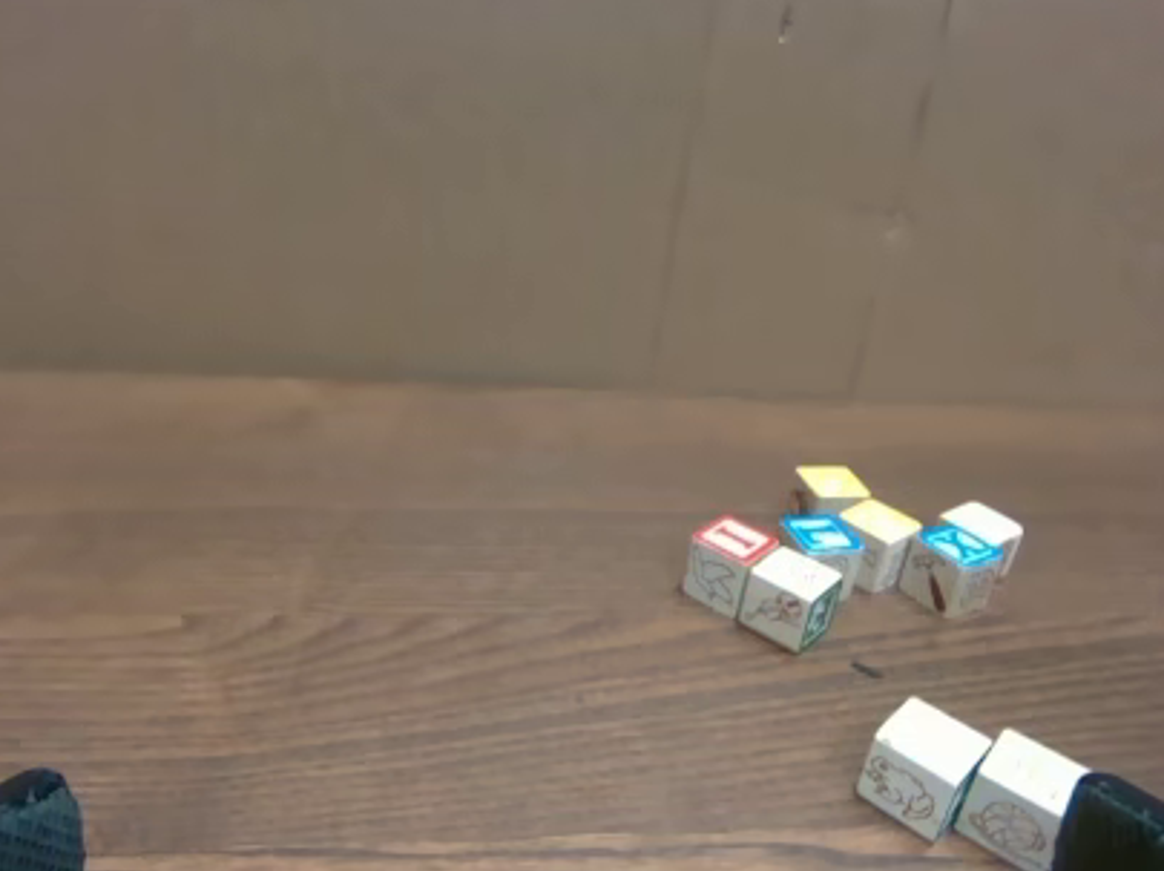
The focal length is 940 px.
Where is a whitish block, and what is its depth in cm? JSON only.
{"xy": [929, 748], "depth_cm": 31.4}
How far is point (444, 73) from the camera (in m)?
0.534
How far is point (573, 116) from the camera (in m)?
0.552
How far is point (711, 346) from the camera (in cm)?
63.1
